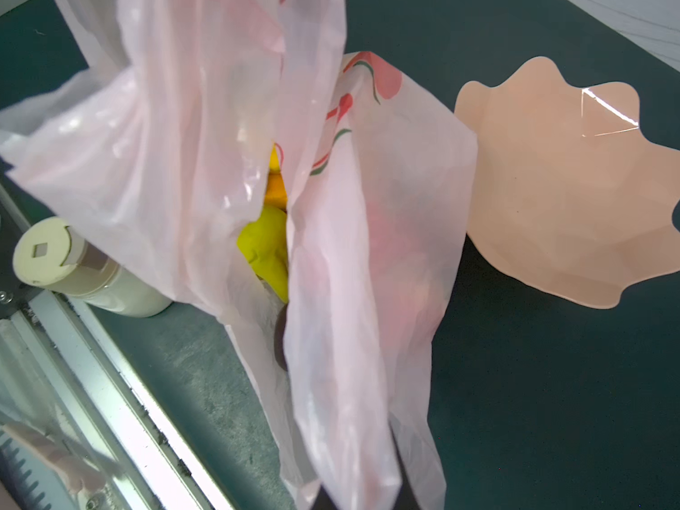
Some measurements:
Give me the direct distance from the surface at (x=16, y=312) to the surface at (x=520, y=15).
71.9 cm
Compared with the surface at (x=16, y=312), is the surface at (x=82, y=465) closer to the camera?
Yes
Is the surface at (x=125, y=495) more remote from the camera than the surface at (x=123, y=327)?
No
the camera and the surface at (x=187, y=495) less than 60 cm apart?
Yes
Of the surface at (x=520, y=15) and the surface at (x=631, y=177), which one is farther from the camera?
The surface at (x=520, y=15)
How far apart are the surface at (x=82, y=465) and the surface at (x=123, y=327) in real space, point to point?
10.9 cm
